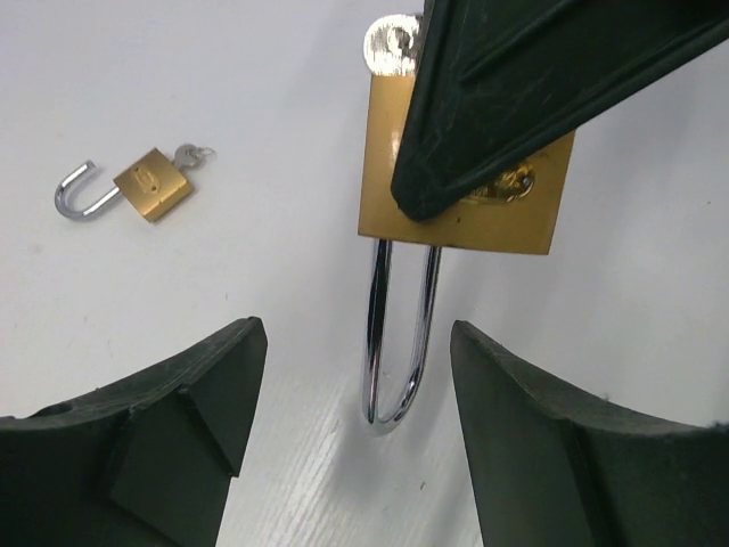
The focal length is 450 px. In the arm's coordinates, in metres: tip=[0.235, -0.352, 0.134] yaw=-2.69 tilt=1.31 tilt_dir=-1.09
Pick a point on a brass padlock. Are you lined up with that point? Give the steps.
Brass padlock: pixel (153, 185)
Where the gripper would land, going straight down: (383, 388)
Gap right in the picture ≈ -0.159 m
Gap up in the picture ≈ 0.136 m
Picture right, in the arm's axes = (cos(yaw), sin(yaw)) = (cos(-2.69), sin(-2.69)) = (-0.900, -0.436)
Picture up, in the arm's axes = (-sin(yaw), cos(yaw)) = (0.436, -0.900)
Move = gap right · picture right + gap up · picture up = -0.159 · (-0.900, -0.436) + 0.136 · (0.436, -0.900) = (0.202, -0.053) m
New position = tip + move = (0.235, -0.352) + (0.202, -0.053) = (0.437, -0.405) m
Distance to move = √(0.202² + (-0.053)²) = 0.209 m
Lined up (within 0.02 m)? 0.209 ≥ 0.02, so no
